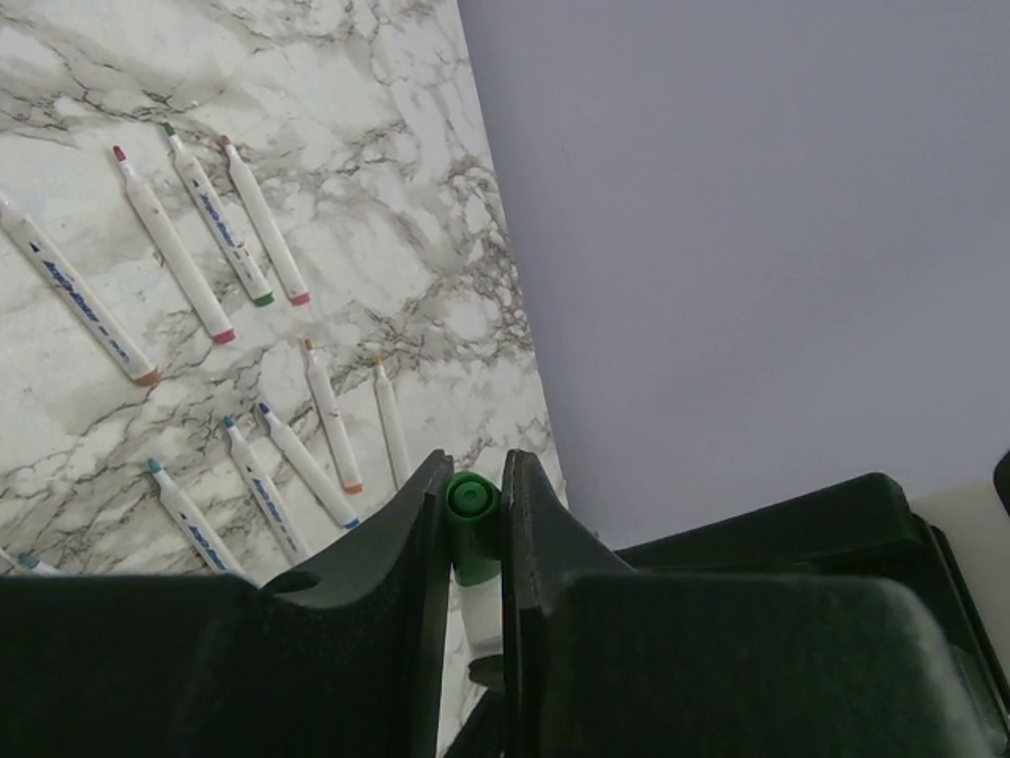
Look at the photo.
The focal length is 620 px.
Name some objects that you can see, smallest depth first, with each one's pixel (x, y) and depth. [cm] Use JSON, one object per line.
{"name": "white marker pen", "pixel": [38, 248], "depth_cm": 27.2}
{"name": "white marker pen", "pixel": [142, 198], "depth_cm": 31.6}
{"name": "white marker pen", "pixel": [193, 523], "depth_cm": 32.2}
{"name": "white marker pen", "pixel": [191, 172], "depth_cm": 34.5}
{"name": "white marker pen", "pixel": [256, 477], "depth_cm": 36.3}
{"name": "white marker pen", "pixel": [243, 179], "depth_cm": 38.1}
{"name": "white marker pen", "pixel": [297, 454], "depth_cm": 39.2}
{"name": "white marker pen", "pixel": [319, 382], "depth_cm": 41.7}
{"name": "white marker pen", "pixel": [395, 439], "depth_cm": 48.6}

